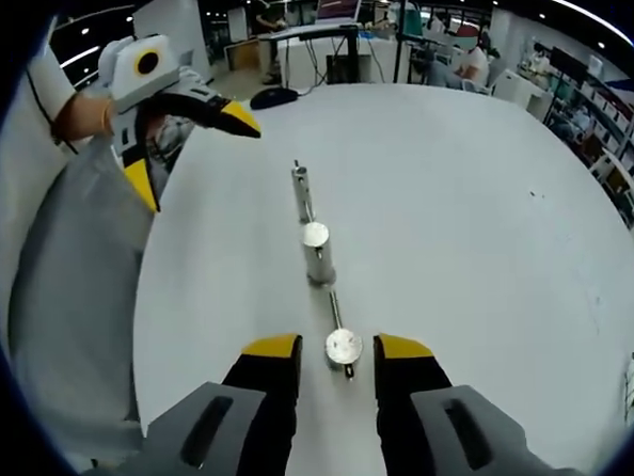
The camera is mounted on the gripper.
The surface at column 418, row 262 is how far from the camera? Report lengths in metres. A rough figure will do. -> Roughly 0.20 m from the viewpoint.
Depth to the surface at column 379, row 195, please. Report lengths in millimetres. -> 251 mm, roughly.
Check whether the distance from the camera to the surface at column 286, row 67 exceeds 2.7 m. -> nope
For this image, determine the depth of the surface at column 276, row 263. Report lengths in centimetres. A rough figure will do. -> Looks like 21 cm.
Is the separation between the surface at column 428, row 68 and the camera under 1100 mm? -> nope
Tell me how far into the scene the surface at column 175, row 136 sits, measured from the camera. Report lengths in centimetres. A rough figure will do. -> Depth: 72 cm.
